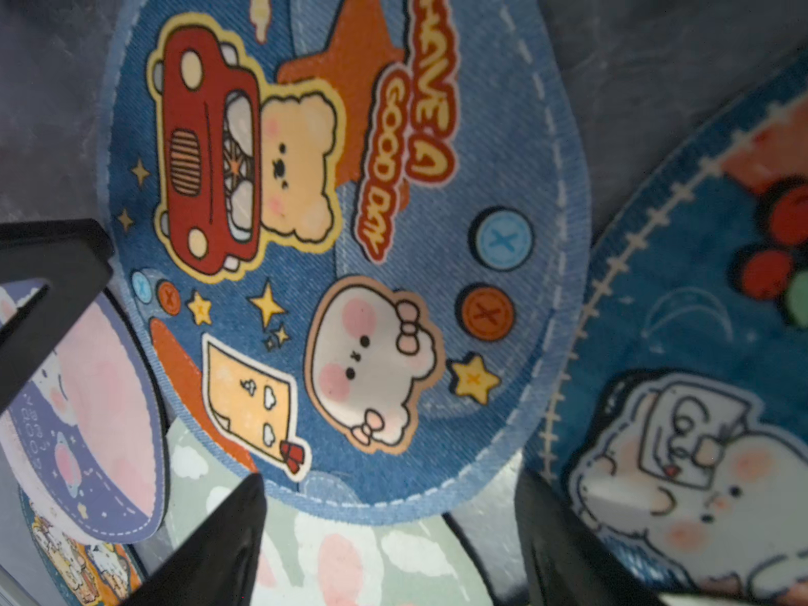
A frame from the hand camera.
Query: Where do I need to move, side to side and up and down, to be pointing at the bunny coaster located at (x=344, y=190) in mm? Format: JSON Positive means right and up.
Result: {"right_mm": -12, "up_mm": 71}
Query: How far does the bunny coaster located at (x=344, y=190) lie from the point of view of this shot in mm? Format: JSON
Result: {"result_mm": 95}
